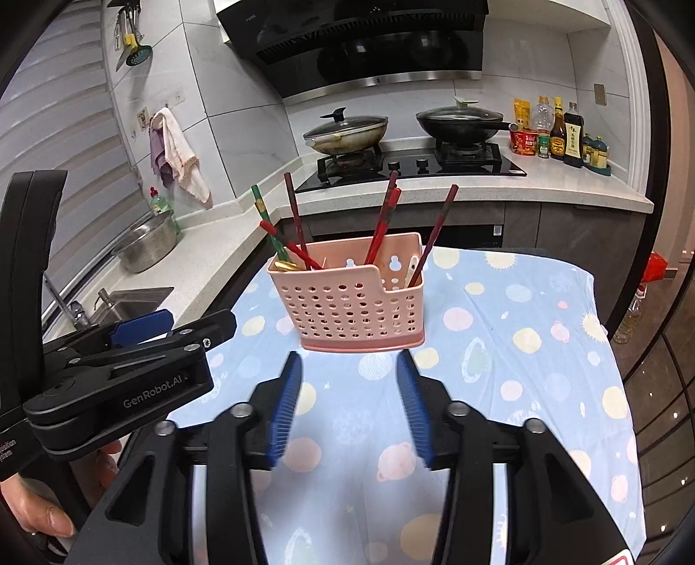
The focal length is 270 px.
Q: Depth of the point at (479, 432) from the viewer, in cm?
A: 6.4 centimeters
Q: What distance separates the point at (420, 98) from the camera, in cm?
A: 92.5 centimeters
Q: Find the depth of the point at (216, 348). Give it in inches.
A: 17.0 inches
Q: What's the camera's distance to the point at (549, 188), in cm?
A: 55.0 centimeters
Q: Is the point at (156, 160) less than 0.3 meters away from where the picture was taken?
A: No
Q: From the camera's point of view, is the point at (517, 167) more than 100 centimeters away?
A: No
